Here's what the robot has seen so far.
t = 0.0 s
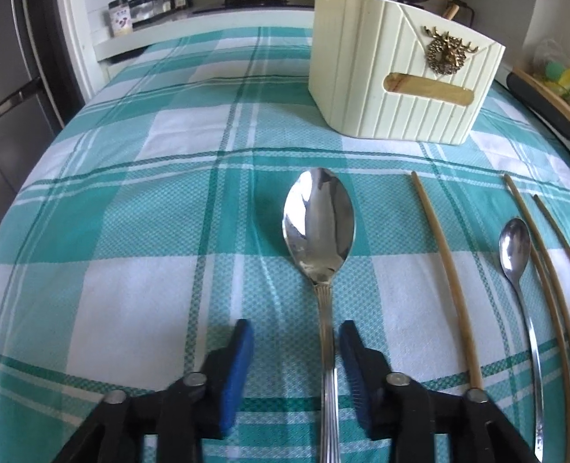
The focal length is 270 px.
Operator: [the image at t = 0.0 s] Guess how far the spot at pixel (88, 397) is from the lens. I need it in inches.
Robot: 3.8
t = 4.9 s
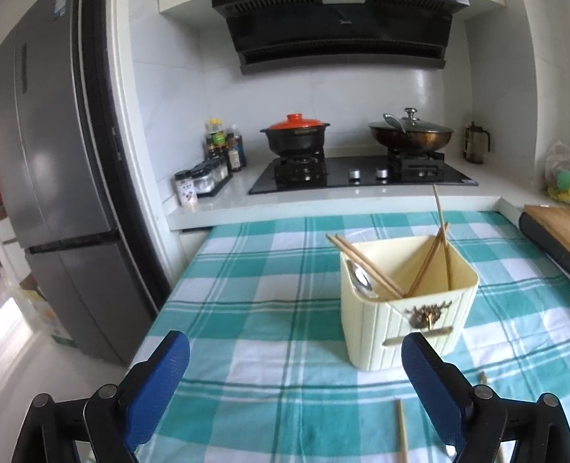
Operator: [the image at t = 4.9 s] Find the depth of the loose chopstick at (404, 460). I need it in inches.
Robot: 7.5
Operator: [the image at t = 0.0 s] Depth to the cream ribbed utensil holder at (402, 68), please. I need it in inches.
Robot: 6.7
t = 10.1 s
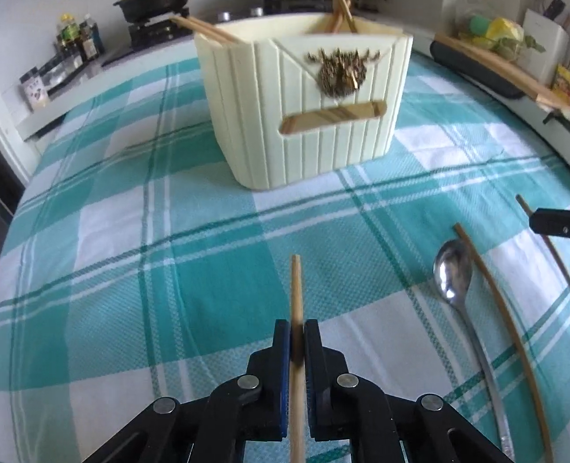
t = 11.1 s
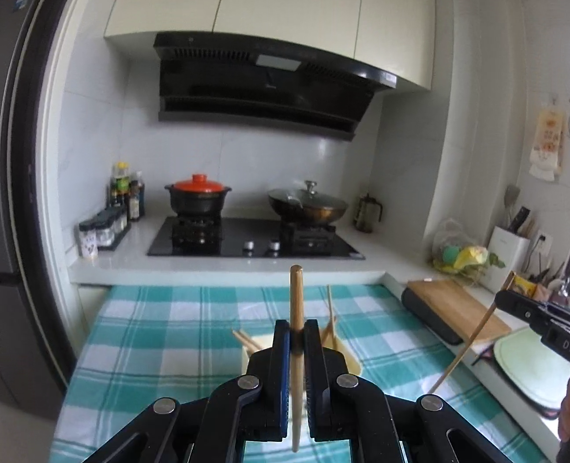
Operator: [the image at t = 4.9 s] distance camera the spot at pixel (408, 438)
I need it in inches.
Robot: 8.5
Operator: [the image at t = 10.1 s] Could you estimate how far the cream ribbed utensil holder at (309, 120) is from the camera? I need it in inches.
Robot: 7.5
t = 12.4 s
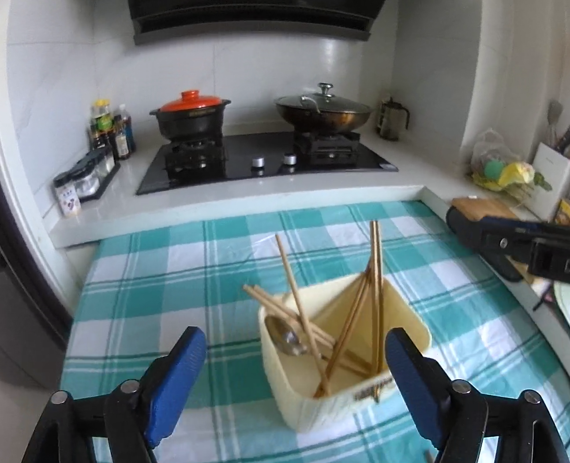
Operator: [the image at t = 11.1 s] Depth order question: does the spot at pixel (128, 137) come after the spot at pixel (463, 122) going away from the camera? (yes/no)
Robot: yes
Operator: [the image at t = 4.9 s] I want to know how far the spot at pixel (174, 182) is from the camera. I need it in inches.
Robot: 34.2
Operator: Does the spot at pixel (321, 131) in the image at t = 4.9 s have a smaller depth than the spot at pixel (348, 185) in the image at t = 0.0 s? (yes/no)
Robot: no
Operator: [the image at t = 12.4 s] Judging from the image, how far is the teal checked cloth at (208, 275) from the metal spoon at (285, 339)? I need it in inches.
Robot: 9.6
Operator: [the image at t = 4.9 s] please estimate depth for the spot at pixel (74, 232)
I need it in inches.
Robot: 31.9
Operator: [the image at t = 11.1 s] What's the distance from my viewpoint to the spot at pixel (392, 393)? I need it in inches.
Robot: 17.6
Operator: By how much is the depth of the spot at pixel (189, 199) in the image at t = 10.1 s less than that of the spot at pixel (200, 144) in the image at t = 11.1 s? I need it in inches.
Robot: 36.9
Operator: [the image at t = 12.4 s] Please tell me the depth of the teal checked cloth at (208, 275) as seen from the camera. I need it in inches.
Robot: 19.2
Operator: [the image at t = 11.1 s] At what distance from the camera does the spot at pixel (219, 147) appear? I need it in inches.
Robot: 47.1
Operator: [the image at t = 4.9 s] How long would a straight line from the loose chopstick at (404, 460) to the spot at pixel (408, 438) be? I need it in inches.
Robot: 1.2
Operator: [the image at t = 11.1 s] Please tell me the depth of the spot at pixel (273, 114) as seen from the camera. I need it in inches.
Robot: 44.1
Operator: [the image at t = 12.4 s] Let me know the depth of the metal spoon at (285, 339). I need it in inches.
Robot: 11.5
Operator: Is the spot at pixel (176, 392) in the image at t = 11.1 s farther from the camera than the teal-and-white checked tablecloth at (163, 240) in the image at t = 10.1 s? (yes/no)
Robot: yes
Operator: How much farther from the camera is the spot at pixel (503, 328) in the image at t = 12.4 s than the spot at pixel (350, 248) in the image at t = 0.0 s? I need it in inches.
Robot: 9.0
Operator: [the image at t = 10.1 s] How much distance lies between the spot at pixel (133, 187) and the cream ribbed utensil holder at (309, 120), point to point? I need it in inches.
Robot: 7.3
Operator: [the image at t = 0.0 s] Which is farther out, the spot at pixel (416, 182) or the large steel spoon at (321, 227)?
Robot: spot at pixel (416, 182)
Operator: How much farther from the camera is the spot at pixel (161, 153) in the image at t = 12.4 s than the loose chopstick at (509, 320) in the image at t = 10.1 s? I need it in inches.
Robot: 28.9
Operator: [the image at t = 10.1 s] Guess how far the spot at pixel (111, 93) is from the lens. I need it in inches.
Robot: 17.8
